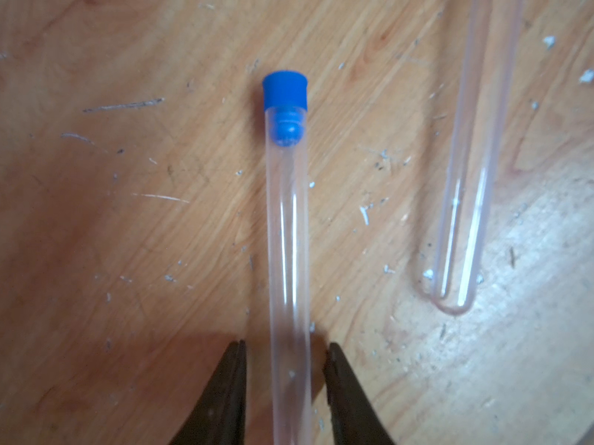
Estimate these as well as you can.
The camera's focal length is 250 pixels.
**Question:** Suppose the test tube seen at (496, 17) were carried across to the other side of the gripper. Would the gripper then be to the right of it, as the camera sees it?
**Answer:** yes

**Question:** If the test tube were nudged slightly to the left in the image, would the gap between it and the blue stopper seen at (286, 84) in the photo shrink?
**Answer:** yes

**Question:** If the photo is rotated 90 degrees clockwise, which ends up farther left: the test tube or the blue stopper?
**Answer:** the blue stopper

